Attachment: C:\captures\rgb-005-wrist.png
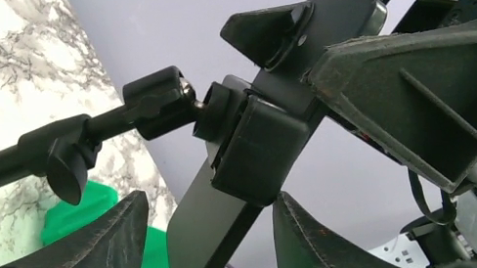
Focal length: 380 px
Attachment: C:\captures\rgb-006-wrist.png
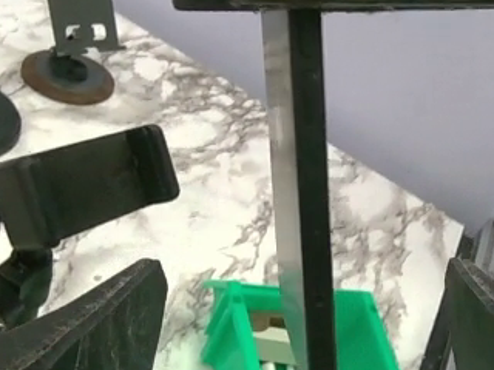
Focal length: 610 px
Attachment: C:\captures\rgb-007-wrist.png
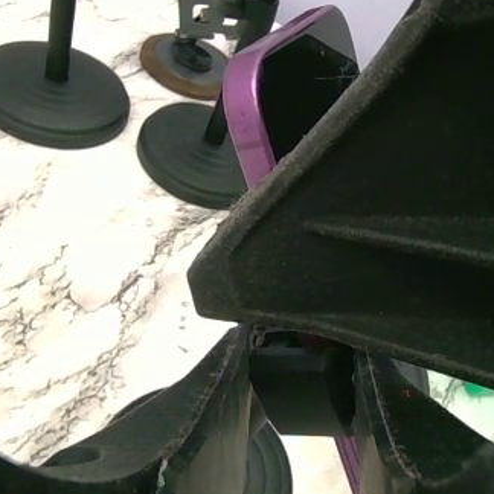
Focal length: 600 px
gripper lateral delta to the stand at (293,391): left by 0.1 inches
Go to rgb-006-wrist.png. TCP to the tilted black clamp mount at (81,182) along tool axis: 3.3 inches
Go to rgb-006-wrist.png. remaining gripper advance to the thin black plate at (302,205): 0.3 inches
